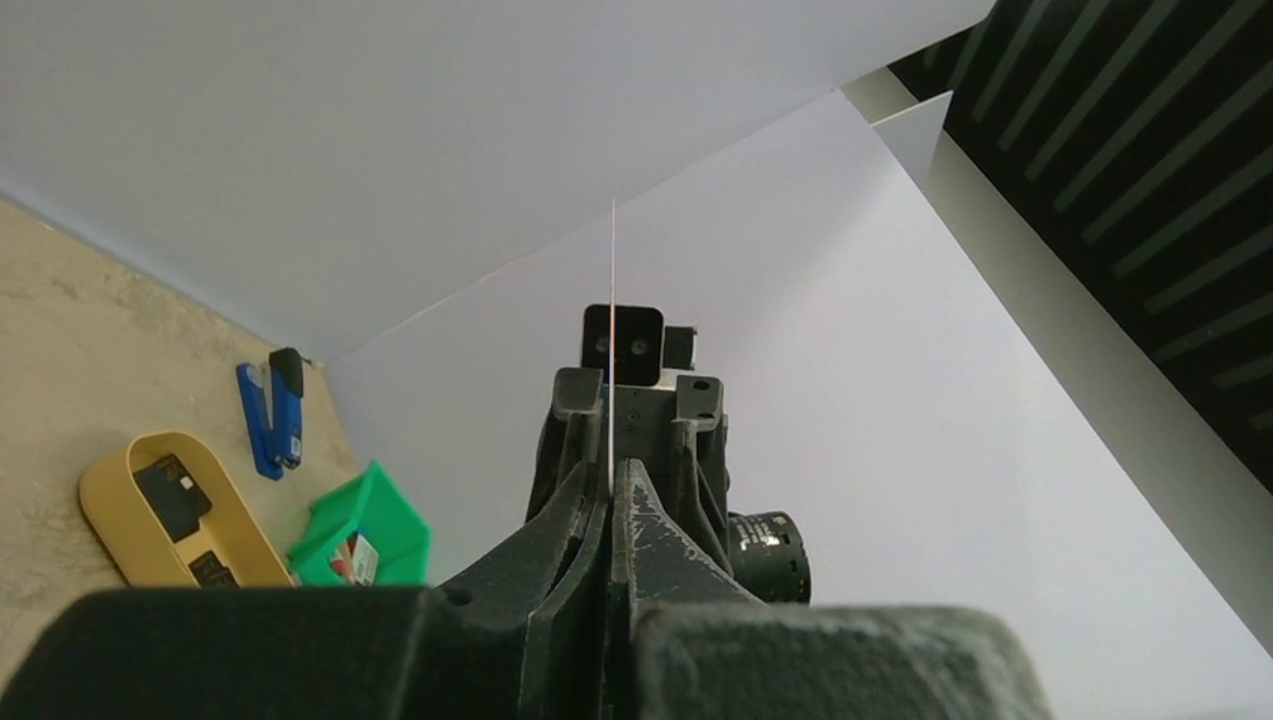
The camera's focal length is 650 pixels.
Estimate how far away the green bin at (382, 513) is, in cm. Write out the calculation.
Physical size ~ 13.5 cm
Opposite edges: (307, 525), (423, 523)
Apparent size = sqrt((423 - 307)**2 + (525 - 523)**2) = 116 px
Depth = focal length * physical size / apparent size = 650 * 13.5 / 116 = 75.6 cm
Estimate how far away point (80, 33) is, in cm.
47.4
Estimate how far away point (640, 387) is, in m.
0.301
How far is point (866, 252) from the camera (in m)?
0.960
